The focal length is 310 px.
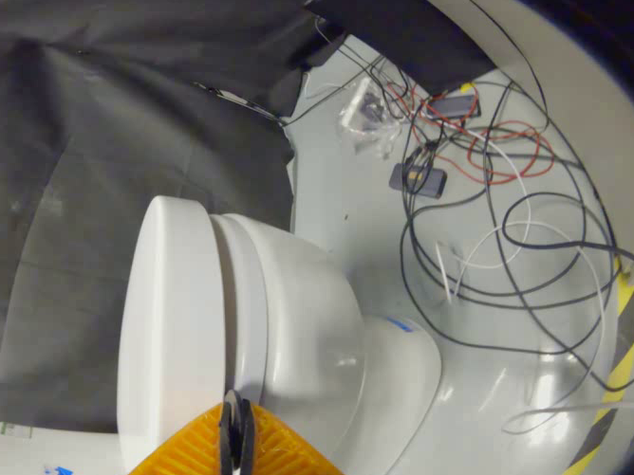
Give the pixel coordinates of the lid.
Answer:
[170, 315]

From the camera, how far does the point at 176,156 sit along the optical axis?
73.8 cm

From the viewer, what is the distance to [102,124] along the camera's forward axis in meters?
0.65

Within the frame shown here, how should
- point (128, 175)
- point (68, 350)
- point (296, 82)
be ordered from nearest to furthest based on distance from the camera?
point (68, 350) < point (128, 175) < point (296, 82)

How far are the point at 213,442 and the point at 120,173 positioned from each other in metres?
0.76

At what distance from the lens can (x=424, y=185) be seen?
57.1 centimetres

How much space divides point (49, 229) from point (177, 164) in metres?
0.38

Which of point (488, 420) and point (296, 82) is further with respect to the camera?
point (296, 82)

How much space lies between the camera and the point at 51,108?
556 millimetres

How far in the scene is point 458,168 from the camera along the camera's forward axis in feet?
1.74

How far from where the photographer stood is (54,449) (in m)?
0.22

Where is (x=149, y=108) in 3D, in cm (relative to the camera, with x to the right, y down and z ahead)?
(-43.2, -44.5, 72.0)

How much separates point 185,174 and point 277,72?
2.251 ft

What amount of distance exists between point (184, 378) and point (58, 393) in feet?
1.95

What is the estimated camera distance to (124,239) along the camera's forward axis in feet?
1.98

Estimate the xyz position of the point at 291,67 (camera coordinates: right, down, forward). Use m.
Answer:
(-0.049, -0.802, 1.095)

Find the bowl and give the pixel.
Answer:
[304,334]

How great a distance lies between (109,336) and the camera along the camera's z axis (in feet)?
1.68

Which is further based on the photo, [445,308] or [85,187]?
[85,187]

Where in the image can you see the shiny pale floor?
[482,466]
